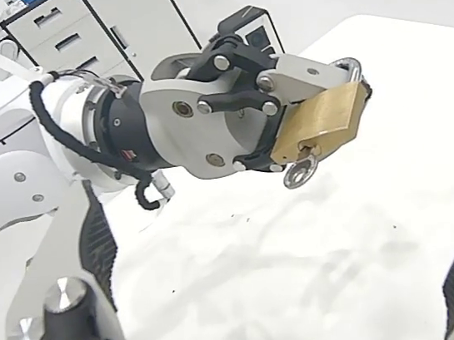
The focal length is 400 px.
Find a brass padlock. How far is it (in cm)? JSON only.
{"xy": [321, 123], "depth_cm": 19.2}
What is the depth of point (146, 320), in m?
0.377
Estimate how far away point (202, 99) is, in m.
0.209
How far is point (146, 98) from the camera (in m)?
0.219
